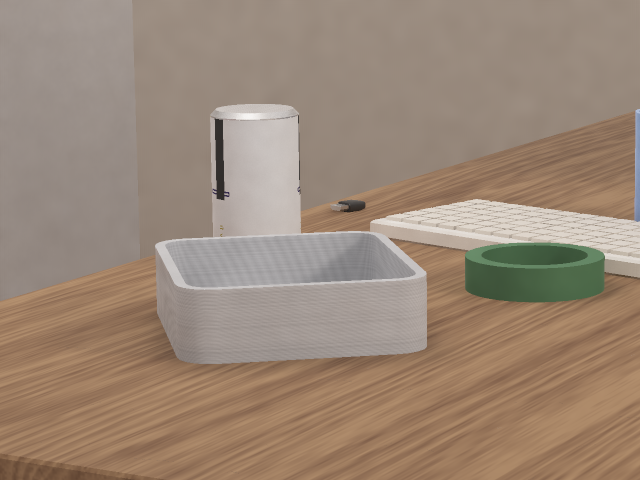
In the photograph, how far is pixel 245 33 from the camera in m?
5.187

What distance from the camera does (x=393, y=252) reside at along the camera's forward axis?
146.1 cm

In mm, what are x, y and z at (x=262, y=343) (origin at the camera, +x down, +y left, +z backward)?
(64, 36, -1359)

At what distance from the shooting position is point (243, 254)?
152.5cm

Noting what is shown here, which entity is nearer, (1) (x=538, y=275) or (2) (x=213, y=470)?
(2) (x=213, y=470)

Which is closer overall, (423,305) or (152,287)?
(423,305)

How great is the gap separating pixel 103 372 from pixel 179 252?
0.636 feet

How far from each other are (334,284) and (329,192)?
3.955 metres

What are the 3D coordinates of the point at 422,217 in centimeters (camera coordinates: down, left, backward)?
(-1.8, -8.3, -176.8)

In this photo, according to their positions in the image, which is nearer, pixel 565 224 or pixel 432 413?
pixel 432 413

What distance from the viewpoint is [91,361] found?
1.369 metres

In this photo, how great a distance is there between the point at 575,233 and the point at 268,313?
40.6cm

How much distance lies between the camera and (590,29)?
5.431 metres

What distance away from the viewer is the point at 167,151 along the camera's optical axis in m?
5.183

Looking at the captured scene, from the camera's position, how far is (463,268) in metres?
1.645

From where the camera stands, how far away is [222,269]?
1.525m

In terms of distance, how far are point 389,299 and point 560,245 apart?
0.269 m

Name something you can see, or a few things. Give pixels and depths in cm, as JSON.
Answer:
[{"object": "plug", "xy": [349, 206], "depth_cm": 189.5}, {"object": "tray", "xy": [289, 307], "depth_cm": 135.8}]
